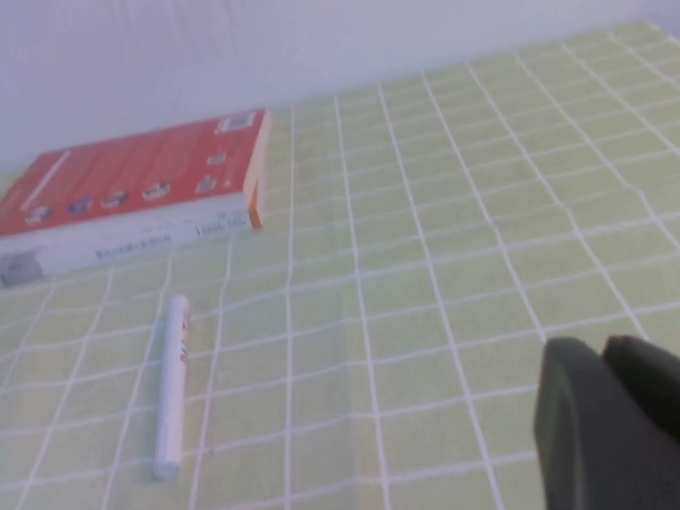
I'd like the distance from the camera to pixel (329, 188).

563 mm

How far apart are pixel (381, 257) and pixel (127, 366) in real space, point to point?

180 mm

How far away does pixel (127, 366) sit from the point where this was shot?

425 mm

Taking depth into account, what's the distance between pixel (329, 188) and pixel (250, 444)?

268 mm

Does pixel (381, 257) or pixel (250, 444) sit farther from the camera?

Pixel (381, 257)

